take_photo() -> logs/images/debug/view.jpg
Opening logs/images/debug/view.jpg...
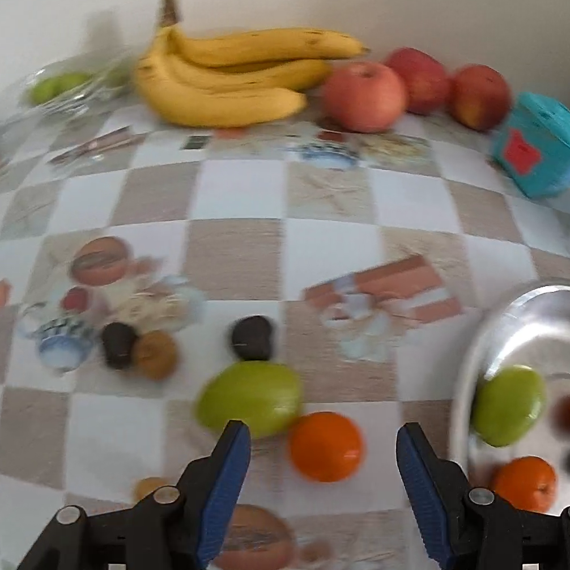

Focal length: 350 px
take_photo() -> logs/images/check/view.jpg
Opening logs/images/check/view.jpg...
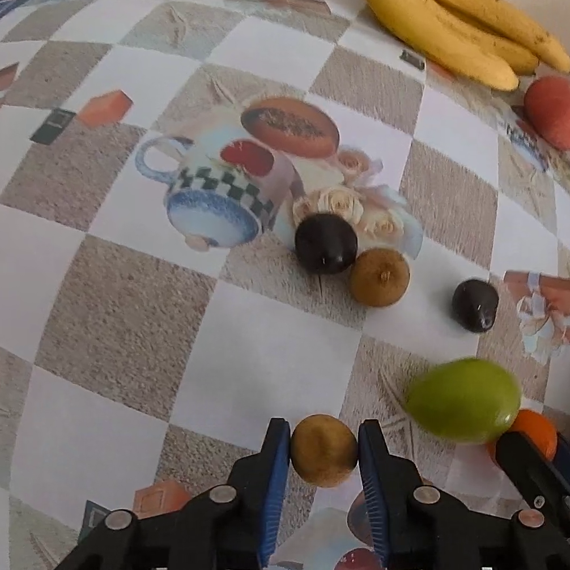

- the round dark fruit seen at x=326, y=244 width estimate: 2.6 cm
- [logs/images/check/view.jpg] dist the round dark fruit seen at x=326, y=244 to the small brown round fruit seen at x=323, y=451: 7.7 cm
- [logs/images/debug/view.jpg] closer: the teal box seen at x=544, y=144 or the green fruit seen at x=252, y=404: the green fruit
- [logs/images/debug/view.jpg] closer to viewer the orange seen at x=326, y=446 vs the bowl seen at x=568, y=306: the orange
